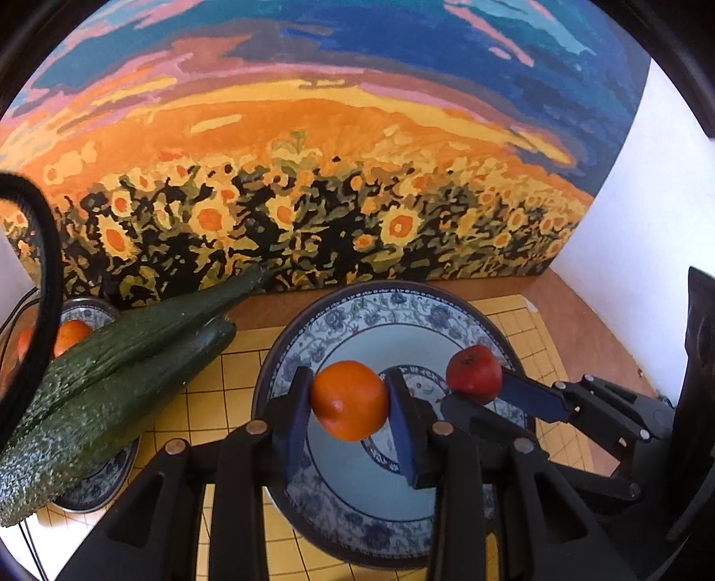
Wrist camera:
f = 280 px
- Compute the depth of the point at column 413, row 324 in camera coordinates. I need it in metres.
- 0.179 metres.
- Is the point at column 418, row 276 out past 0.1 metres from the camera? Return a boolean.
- True
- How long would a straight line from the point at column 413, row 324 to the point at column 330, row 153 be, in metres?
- 0.118 metres.
